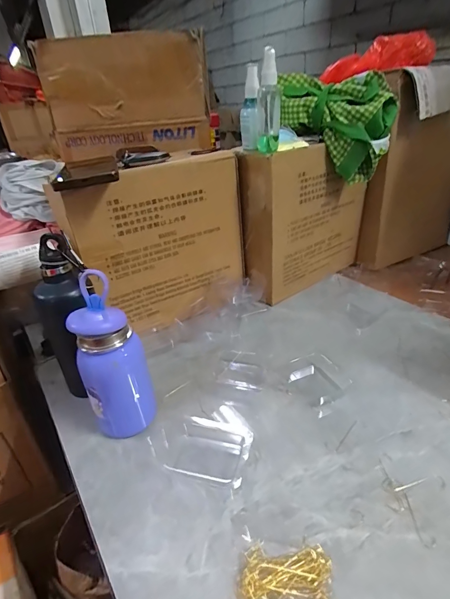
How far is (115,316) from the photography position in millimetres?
368

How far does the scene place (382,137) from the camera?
1.856 ft

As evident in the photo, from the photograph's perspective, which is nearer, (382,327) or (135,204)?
(135,204)

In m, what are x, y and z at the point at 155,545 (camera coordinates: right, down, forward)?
(-0.064, 0.228, 0.320)

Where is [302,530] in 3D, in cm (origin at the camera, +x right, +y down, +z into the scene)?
(7.2, 21.5, 32.4)

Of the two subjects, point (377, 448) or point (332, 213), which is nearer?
point (377, 448)

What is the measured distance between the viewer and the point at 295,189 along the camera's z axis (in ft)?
1.943

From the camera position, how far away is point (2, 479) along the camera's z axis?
617 millimetres

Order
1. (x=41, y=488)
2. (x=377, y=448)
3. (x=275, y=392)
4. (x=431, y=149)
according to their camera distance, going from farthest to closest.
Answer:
(x=431, y=149) > (x=41, y=488) > (x=275, y=392) > (x=377, y=448)

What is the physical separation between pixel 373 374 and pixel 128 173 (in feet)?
1.511

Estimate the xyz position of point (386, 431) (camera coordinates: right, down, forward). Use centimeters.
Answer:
(19.1, 15.6, 41.1)

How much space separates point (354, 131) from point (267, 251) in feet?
0.791

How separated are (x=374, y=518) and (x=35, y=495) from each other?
0.626 metres

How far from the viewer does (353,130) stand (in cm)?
57.4

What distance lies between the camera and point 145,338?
61.7 centimetres

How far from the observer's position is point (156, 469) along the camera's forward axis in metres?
0.388

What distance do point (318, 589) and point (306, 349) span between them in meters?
0.316

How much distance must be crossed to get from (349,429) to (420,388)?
13.1cm

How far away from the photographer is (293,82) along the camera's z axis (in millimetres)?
623

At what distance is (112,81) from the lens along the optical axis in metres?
0.695

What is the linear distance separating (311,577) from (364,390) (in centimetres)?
24.3

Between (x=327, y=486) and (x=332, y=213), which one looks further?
(x=332, y=213)

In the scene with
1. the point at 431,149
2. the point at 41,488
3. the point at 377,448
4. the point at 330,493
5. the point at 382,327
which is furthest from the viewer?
the point at 431,149
